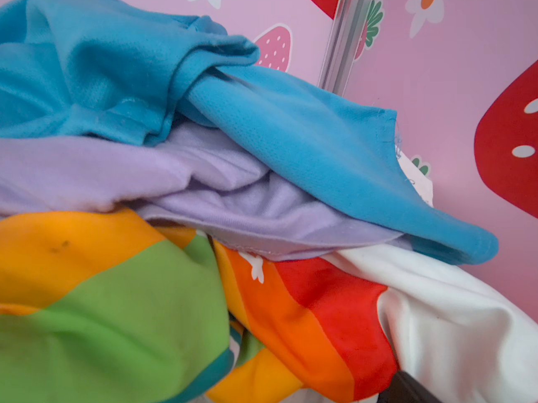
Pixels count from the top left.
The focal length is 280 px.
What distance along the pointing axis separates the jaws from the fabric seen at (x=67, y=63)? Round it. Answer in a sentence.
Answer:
The approach-axis offset between the TCP and the fabric seen at (x=67, y=63) is 5cm.
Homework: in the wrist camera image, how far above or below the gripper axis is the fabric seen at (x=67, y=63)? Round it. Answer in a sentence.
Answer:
In the end effector frame, the vertical misalignment between the approach axis and the fabric seen at (x=67, y=63) is 9cm up.
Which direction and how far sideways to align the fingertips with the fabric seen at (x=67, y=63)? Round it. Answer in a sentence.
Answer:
Laterally, the fabric seen at (x=67, y=63) lies away from the gripper tips by 6cm left.
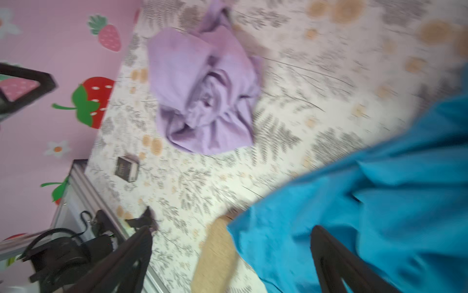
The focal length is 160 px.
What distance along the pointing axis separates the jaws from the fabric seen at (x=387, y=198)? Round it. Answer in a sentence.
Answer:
The approach-axis offset between the TCP and the fabric seen at (x=387, y=198) is 7cm.
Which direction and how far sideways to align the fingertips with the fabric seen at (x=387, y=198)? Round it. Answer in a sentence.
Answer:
Laterally, the fabric seen at (x=387, y=198) lies away from the gripper tips by 17cm right.
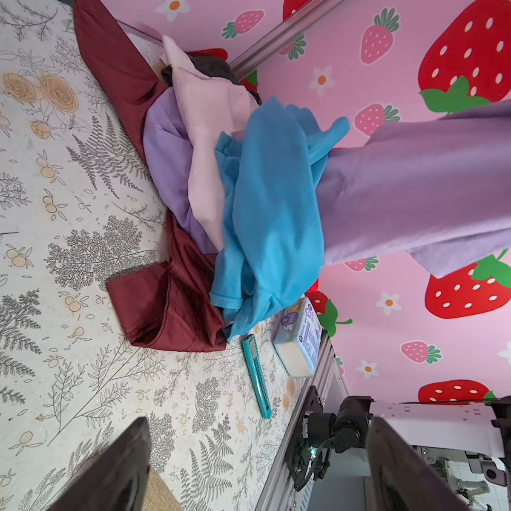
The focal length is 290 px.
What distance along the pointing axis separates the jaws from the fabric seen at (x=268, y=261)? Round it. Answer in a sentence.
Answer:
The approach-axis offset between the TCP and the fabric seen at (x=268, y=261) is 24cm.
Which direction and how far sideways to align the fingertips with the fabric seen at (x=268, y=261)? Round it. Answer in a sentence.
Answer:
Laterally, the fabric seen at (x=268, y=261) lies away from the gripper tips by 1cm right.
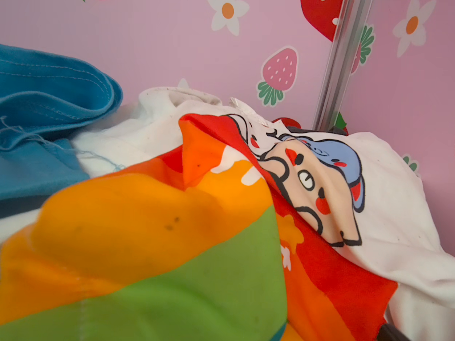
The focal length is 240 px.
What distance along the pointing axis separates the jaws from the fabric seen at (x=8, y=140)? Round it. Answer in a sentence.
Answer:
The approach-axis offset between the TCP and the fabric seen at (x=8, y=140) is 9cm.
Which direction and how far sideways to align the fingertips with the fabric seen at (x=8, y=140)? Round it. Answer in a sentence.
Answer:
Laterally, the fabric seen at (x=8, y=140) lies away from the gripper tips by 15cm left.
